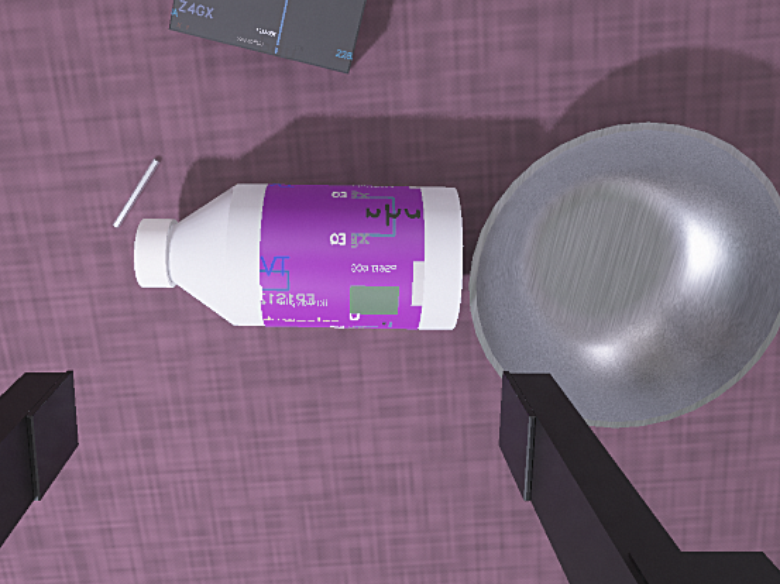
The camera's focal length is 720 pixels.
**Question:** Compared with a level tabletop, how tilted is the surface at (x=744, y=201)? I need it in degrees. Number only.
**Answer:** 60

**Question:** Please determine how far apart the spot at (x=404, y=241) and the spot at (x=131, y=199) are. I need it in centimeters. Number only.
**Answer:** 13.6

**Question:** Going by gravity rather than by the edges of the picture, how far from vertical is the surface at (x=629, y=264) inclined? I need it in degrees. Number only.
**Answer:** 90

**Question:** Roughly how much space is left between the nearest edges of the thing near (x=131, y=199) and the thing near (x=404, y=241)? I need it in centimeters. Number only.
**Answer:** 2.1

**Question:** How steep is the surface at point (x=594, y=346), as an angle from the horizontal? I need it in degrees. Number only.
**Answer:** 36

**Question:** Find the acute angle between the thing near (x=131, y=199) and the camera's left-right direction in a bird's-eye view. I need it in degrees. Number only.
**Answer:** 54

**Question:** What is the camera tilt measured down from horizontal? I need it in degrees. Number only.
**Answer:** 70

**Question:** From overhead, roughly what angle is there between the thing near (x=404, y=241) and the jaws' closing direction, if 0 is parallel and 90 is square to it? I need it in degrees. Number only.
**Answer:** 0

